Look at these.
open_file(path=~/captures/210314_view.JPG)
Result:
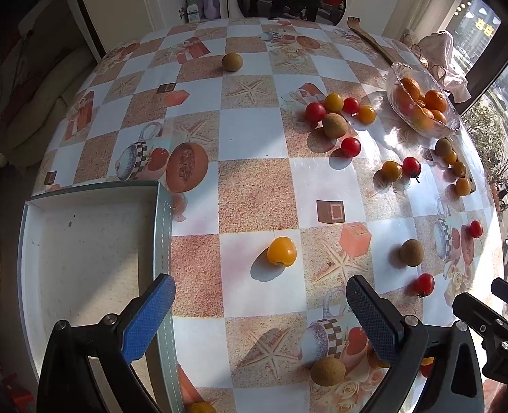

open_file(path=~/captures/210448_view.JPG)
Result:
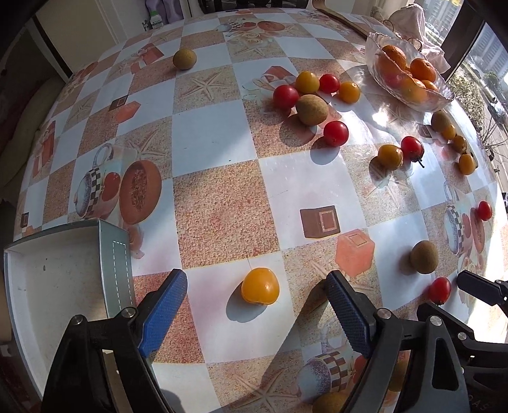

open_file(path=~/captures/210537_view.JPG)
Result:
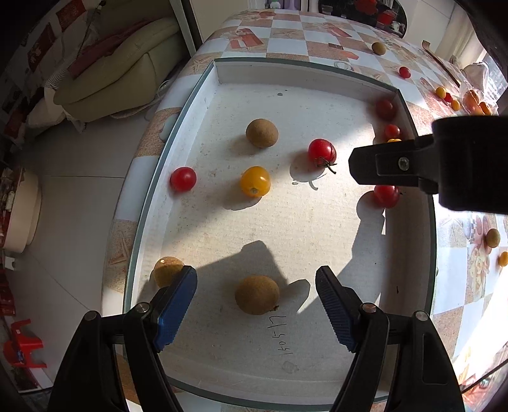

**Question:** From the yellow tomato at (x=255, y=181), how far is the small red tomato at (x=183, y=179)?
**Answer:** approx. 2.2 inches

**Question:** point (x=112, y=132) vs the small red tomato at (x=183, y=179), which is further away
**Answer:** point (x=112, y=132)

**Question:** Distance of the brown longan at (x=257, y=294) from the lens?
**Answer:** approx. 4.2 inches

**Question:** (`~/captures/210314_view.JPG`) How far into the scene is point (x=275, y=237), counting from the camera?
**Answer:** approx. 6.3 inches

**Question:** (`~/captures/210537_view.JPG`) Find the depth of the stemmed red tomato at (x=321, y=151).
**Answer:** approx. 5.2 inches

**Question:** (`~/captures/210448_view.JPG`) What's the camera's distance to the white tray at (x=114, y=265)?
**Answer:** approx. 3.8 inches

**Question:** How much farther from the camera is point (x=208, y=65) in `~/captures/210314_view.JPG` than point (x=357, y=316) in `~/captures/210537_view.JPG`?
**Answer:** 6.7 inches

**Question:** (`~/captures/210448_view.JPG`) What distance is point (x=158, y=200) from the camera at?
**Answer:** approx. 5.3 inches

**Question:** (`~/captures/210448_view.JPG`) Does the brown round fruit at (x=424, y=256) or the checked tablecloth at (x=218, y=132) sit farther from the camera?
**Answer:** the checked tablecloth

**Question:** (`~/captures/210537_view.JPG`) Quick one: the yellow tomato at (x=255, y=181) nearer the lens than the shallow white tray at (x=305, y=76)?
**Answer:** yes

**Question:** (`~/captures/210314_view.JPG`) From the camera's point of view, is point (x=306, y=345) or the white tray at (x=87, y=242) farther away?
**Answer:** the white tray at (x=87, y=242)

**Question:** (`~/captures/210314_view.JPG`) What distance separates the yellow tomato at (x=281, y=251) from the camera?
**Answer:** approx. 5.6 inches

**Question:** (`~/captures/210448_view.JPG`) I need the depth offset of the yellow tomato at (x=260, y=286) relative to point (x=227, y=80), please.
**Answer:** approx. -2.8 inches

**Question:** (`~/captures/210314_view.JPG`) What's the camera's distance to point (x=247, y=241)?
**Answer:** approx. 6.3 inches

